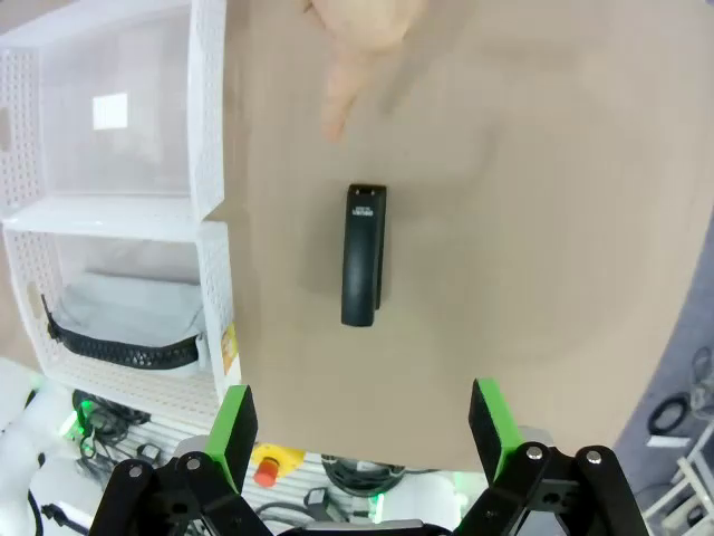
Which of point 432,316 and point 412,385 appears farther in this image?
point 412,385

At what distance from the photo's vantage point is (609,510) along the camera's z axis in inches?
2.76

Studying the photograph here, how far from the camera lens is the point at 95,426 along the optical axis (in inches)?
27.84

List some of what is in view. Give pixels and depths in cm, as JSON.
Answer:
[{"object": "stapler", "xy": [364, 254], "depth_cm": 32.5}, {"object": "pouch", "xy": [123, 324], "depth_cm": 38.1}]

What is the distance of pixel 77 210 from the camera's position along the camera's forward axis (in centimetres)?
34.5

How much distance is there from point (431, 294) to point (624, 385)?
270 mm

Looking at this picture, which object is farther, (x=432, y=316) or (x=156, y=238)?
(x=432, y=316)

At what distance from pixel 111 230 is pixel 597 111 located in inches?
17.36

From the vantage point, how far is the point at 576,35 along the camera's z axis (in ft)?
0.87

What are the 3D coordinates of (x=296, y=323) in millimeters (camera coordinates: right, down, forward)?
(-65, 49, 412)

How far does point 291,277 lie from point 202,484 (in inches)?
12.25

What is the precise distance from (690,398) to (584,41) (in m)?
1.95

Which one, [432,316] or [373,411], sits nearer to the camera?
[432,316]

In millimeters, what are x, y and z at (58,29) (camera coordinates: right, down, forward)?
(-317, -260, 282)

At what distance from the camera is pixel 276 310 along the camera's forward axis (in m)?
0.41

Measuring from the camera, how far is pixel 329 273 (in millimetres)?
386

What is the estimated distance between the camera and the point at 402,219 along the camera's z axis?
355mm

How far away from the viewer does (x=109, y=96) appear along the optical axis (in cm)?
33.3
